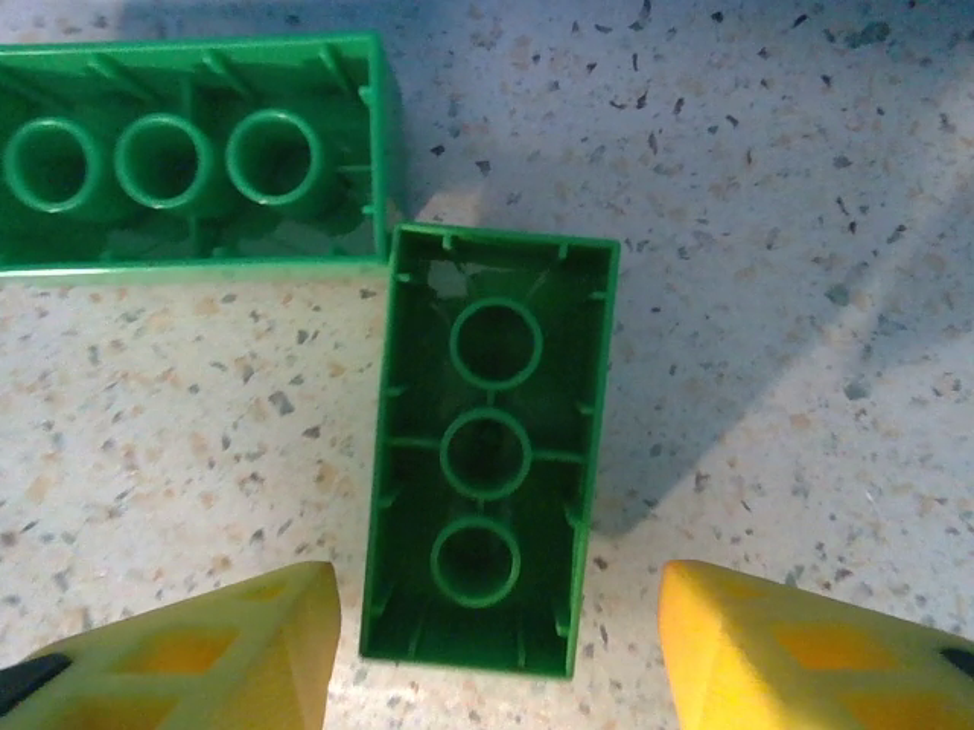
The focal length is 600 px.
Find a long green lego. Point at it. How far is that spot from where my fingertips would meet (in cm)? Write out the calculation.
Where the fingertips would meet: pixel (498, 592), depth ~ 9.3 cm
Long green lego: pixel (498, 335), depth ~ 9.9 cm
Ahead = object depth - fingertip depth = 9.9 - 9.3 = 0.6 cm
Right of the fingertips ~ 0.0 cm
Down from the fingertips ~ -4.1 cm
Straight-line distance = sqrt(ahead**2 + right**2 + down**2) = sqrt(0.6**2 + 0.0**2 + (-4.1)**2) = 4.1 cm
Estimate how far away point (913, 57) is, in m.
0.10
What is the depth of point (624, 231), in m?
0.10
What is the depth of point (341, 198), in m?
0.10
